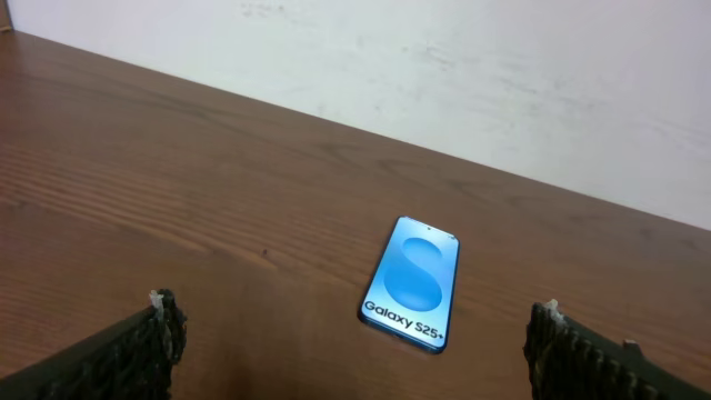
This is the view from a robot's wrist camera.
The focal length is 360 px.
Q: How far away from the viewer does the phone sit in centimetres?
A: 30.6 cm
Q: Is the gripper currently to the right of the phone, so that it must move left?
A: No
